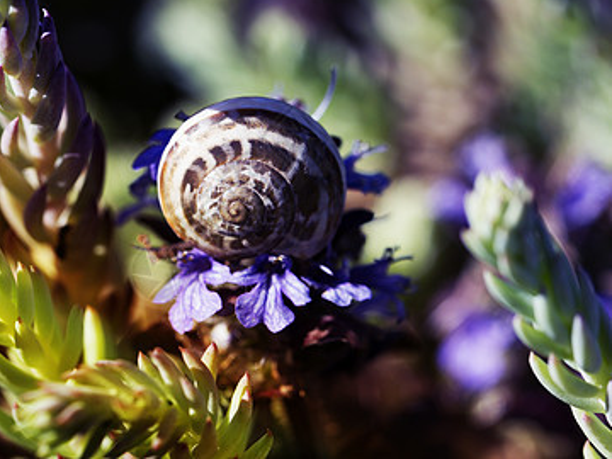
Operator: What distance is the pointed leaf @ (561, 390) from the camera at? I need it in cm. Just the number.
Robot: 16.4
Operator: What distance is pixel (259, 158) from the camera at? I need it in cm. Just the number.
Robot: 16.9
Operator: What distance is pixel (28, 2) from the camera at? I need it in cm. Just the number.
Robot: 16.6
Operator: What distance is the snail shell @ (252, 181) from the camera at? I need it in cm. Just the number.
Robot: 16.9
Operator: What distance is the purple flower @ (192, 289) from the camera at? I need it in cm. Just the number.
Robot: 17.5
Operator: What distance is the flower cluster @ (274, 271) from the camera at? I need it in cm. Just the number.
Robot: 17.7
